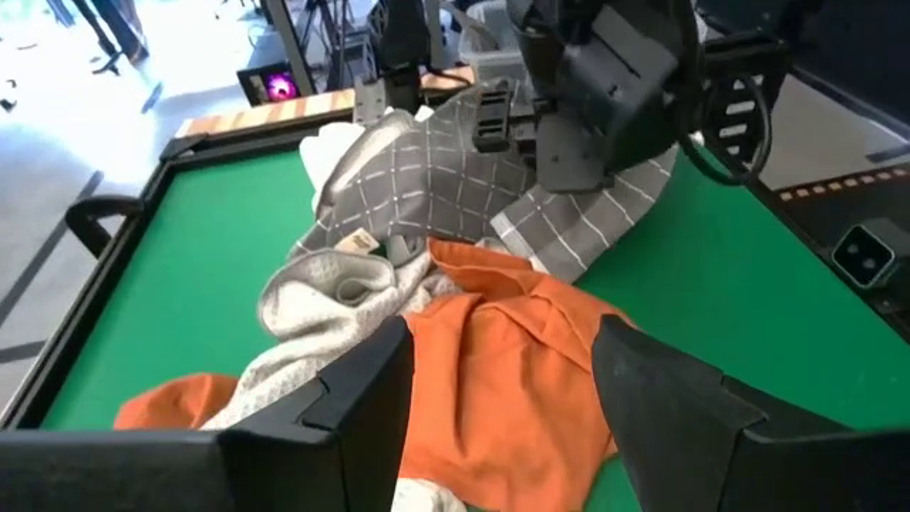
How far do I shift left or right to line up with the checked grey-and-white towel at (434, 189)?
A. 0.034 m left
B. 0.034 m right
A
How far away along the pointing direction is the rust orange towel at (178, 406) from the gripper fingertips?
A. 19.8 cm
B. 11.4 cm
A
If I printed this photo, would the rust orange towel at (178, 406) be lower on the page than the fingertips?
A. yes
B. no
A
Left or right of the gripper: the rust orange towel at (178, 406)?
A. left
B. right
A
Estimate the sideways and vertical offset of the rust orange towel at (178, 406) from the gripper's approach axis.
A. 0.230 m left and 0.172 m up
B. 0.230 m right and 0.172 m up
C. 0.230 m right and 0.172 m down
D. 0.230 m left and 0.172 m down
D
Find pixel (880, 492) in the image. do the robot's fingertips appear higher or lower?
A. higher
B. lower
A
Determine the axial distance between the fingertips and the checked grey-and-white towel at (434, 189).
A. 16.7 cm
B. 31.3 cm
B
